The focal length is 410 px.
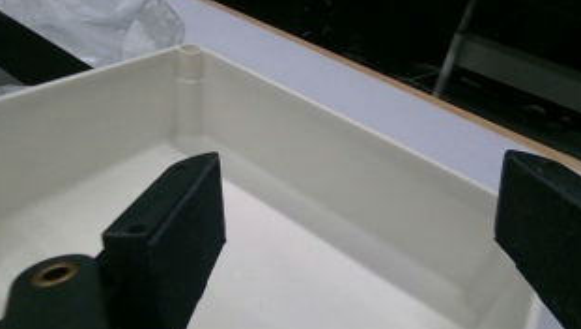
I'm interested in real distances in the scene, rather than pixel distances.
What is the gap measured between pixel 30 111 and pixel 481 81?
2.294 m

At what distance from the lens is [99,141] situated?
0.305 m

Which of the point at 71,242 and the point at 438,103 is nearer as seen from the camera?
the point at 71,242

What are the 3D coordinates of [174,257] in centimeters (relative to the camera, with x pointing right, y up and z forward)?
(-2.0, -1.6, 7.4)

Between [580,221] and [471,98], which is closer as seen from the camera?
[580,221]

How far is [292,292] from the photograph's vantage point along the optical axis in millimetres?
257

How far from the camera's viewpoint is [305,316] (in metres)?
0.246

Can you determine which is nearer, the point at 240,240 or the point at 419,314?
the point at 419,314

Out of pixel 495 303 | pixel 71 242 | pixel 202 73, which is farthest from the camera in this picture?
pixel 202 73

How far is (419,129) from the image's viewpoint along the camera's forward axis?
1.445ft

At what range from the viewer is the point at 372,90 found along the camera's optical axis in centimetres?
49.4

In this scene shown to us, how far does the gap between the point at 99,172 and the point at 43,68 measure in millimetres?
92

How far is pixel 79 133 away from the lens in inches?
11.40

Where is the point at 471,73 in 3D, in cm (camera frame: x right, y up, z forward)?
(100.6, 50.3, 215.2)

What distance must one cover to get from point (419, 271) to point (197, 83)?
0.226 meters

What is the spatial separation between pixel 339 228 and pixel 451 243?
0.081 m

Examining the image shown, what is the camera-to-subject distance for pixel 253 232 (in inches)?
11.43

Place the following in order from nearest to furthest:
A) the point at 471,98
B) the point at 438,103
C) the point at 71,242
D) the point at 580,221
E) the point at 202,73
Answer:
the point at 580,221
the point at 71,242
the point at 202,73
the point at 438,103
the point at 471,98

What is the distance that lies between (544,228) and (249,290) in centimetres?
20.2

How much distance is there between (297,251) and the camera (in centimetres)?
28.3

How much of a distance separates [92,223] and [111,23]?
0.279m

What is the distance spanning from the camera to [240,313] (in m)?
0.243

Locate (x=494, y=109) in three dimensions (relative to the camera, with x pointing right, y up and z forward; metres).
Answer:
(1.096, 0.296, 2.083)
